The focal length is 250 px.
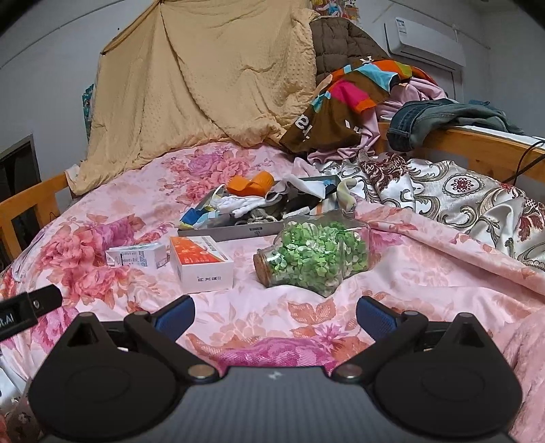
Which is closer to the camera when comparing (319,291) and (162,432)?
(162,432)

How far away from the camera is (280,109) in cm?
98.1

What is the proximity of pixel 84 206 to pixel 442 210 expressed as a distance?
2.518ft

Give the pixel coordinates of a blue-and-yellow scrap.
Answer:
(192, 216)

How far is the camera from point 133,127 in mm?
949

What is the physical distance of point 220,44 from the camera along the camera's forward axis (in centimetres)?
100.5

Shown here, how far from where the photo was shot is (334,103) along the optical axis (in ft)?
2.34

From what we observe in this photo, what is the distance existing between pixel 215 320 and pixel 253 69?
119.8 cm

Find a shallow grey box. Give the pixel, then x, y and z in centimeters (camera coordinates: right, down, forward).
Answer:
(235, 232), at (-7.4, -0.8, 45.8)

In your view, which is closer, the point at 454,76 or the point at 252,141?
the point at 252,141

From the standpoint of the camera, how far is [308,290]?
325 millimetres

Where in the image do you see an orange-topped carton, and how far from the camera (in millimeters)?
[201, 266], 322 millimeters

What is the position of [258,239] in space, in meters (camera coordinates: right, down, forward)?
(-0.031, 0.005, 0.450)

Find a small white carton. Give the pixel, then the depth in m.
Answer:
(136, 257), 0.387 m

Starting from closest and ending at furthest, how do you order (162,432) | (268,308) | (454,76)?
1. (162,432)
2. (268,308)
3. (454,76)

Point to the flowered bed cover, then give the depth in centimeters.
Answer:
(426, 259), 29.8 centimeters

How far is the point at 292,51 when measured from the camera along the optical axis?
835 mm

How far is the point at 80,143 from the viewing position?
109.9 centimetres

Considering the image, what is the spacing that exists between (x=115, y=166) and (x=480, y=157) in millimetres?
1147

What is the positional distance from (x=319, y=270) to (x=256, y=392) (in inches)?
10.42

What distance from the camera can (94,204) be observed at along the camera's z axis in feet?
1.72

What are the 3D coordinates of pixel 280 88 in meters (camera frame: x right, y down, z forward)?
(0.021, -0.637, 0.952)
